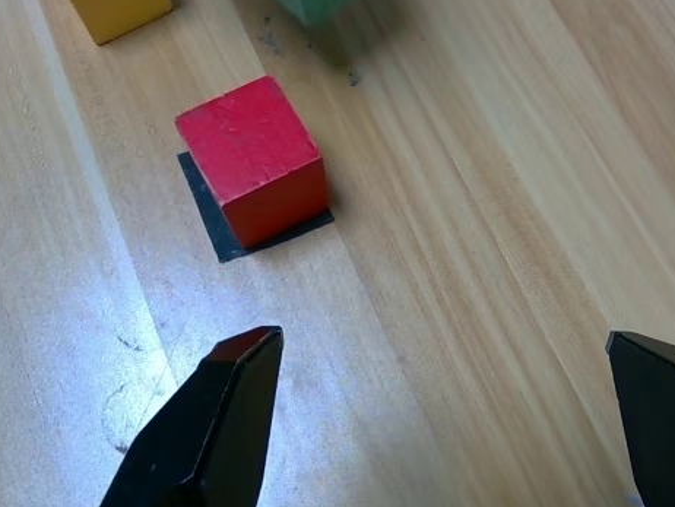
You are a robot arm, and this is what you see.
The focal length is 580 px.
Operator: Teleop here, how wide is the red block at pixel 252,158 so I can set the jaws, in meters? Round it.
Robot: 0.04 meters or so.
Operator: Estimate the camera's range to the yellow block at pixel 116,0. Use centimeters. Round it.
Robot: Looks like 24 centimeters.
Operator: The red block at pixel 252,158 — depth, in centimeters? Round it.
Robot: Somewhere near 20 centimeters.
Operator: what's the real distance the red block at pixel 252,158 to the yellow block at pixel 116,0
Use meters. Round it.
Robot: Looks like 0.11 meters.
